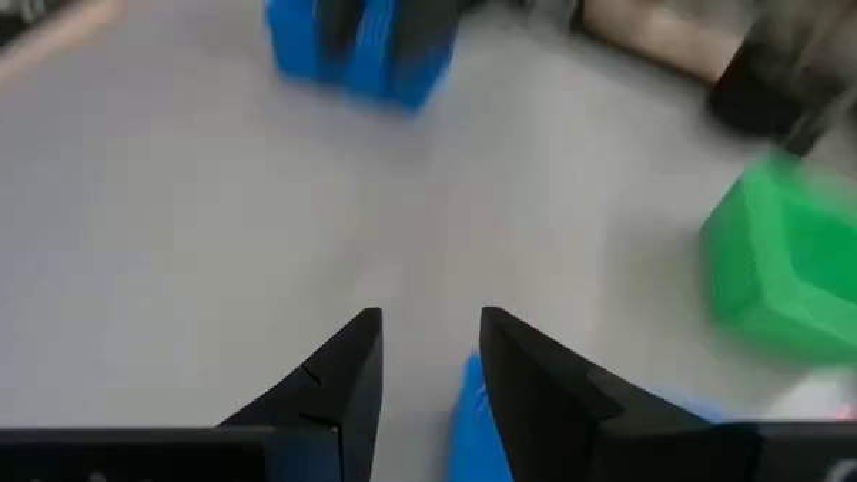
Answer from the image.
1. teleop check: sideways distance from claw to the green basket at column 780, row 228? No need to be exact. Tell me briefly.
26 cm right, approximately.
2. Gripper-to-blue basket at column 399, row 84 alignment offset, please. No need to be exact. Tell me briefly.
Adjust 1 cm left and 5 cm up.
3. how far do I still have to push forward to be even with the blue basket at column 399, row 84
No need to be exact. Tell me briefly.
Estimated 33 cm.
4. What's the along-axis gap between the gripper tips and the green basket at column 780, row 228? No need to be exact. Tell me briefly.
22 cm.
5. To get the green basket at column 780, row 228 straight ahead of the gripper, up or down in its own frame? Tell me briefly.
It's down.
